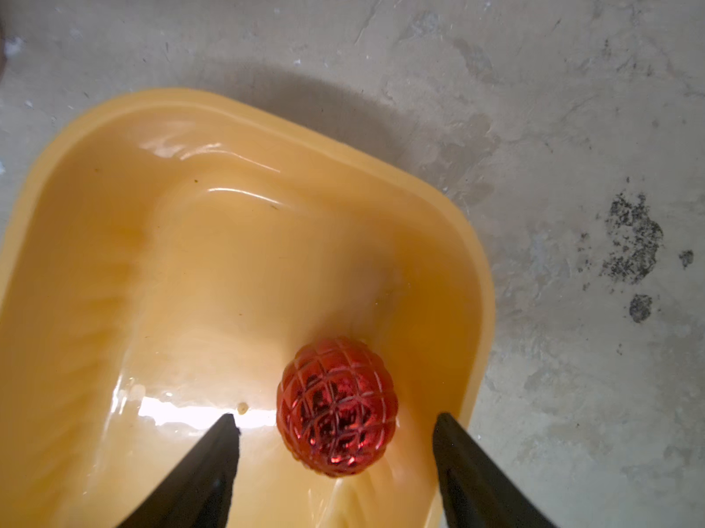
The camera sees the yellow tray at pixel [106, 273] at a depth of 0.119m.
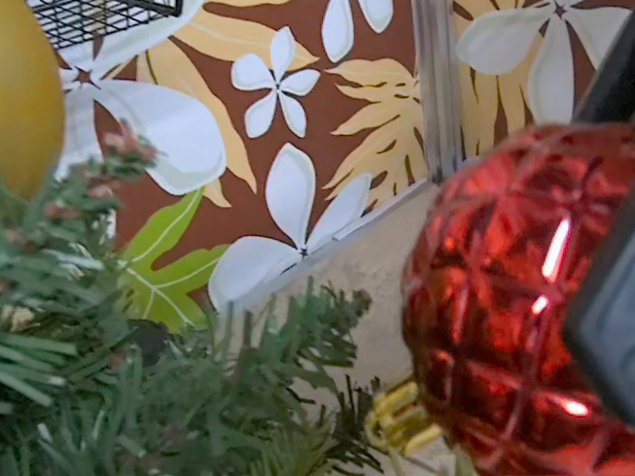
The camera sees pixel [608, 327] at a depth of 0.071m.
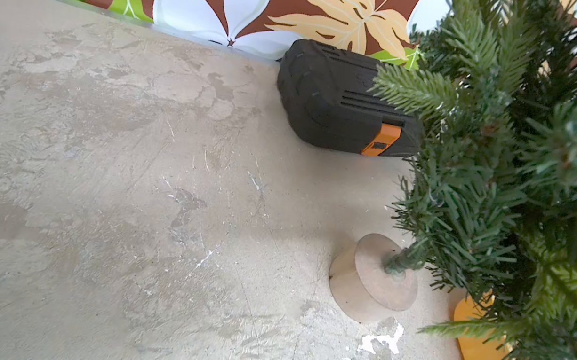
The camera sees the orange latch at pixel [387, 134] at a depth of 0.446m.
